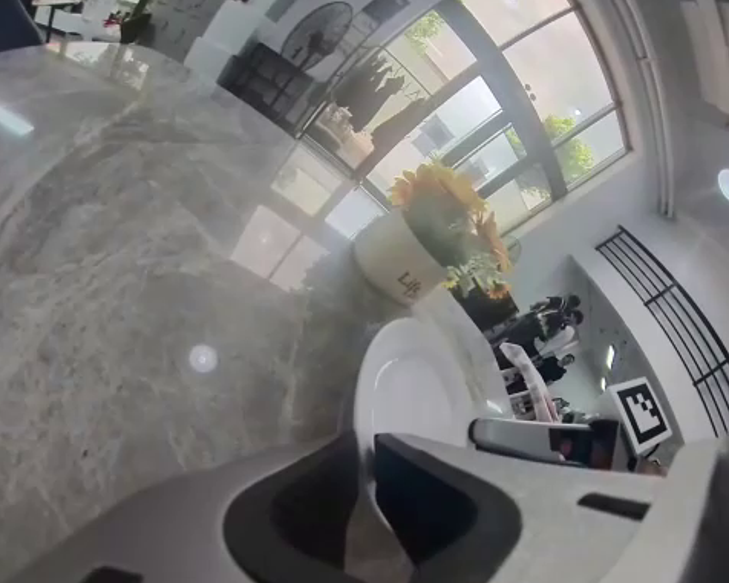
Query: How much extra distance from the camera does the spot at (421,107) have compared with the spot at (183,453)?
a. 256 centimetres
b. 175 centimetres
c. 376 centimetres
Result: a
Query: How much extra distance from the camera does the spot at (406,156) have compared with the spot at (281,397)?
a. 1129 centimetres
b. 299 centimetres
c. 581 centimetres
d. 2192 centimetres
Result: b
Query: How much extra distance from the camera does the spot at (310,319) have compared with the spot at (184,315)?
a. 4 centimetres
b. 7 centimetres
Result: b
